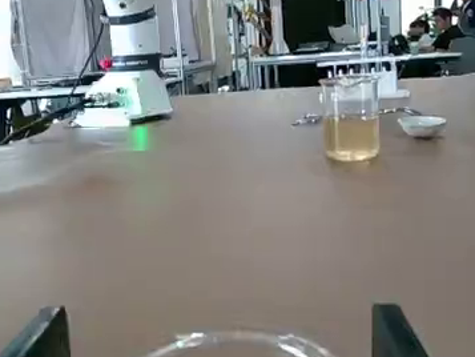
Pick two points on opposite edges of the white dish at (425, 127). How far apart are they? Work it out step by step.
Physical size ≈ 5.8 cm
Opposite edges: (402, 127), (445, 127)
Size in the image = 445 - 402 = 43 px
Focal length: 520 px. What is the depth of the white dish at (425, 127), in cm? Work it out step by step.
Distance from the camera = focal length * physical size / size in the image = 520 * 5.8 / 43 = 70.1 cm
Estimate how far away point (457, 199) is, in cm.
46.6
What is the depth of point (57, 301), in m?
0.323
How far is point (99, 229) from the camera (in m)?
0.456
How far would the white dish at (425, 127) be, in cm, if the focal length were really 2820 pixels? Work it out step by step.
Distance from the camera = focal length * physical size / size in the image = 2820 * 5.8 / 43 = 380.4 cm
